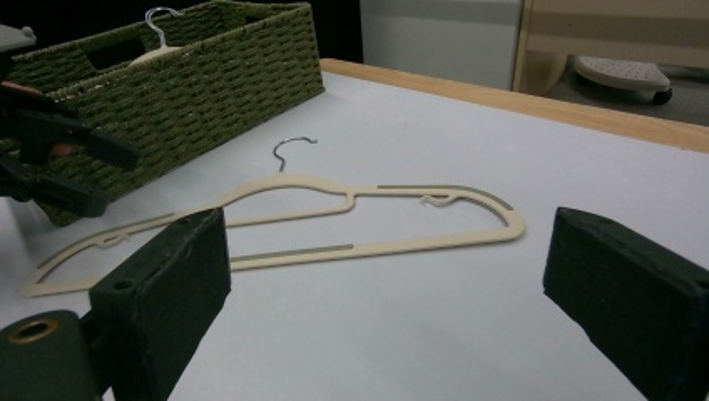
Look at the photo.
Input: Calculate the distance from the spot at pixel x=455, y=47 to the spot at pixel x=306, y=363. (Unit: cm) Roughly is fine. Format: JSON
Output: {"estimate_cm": 152}
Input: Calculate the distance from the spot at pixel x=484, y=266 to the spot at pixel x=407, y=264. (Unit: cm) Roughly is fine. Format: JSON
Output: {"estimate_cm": 5}
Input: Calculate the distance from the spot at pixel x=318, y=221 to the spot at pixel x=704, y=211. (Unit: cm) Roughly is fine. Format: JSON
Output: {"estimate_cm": 30}
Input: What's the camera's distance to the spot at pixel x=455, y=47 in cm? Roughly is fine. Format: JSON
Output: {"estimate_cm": 148}
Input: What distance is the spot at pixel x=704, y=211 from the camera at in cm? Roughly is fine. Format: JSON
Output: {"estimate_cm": 27}
